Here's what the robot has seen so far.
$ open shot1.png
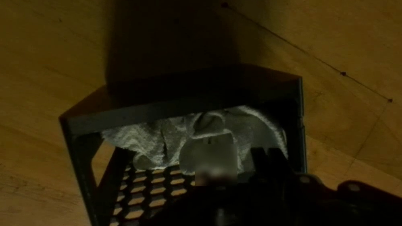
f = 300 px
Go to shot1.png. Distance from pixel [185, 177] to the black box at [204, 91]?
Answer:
0.091 meters
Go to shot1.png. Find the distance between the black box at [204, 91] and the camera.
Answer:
0.165 meters
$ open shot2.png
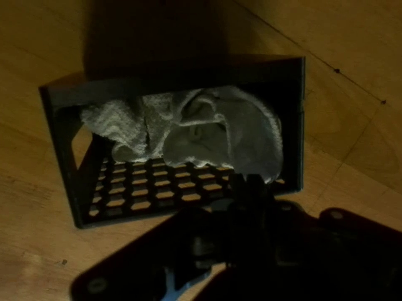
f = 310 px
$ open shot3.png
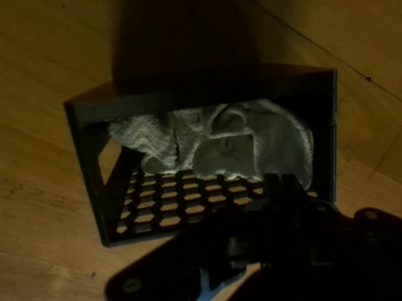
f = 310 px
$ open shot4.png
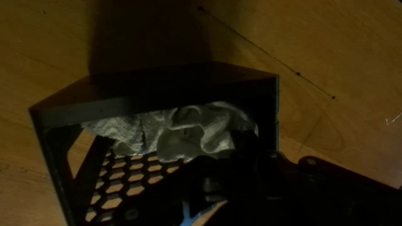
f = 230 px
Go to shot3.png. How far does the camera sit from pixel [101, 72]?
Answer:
0.268 meters
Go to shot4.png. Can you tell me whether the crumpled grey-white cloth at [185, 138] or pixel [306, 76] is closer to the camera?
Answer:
The crumpled grey-white cloth at [185, 138]
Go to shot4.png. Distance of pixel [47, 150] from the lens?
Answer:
0.113 meters
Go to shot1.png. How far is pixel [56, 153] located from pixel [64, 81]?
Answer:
0.071 meters
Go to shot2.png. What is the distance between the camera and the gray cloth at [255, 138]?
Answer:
0.192 meters
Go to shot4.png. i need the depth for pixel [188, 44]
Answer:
0.248 meters
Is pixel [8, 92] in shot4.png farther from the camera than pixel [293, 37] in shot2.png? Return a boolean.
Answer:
False
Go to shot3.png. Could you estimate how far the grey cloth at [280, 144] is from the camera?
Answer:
0.189 meters
